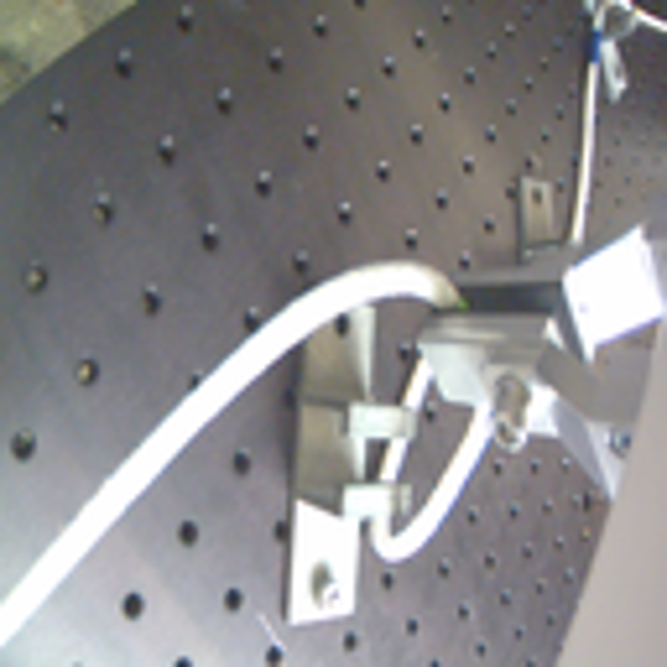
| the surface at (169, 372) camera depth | 6.3 in |
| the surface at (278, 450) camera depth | 7.2 in |
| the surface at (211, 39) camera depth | 6.7 in |
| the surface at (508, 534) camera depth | 10.4 in |
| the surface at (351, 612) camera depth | 8.0 in |
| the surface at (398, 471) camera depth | 8.6 in |
